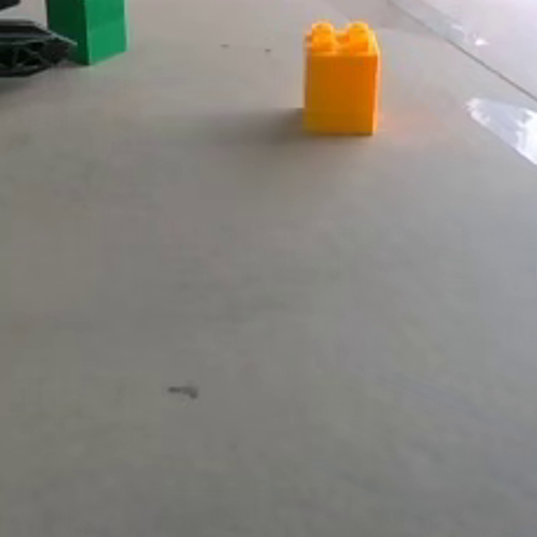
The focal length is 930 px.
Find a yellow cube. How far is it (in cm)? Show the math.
Location: (343, 73)
Endpoints: (342, 29), (342, 134)
Size in the image = 134 - 29 = 105 px
Real size ≈ 4.7 cm
Distance from the camera = focal length × real size / size in the image = 930 × 4.7 / 105 = 41.6 cm
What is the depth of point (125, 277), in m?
0.31
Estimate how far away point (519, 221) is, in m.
0.33
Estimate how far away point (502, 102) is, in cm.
43.3
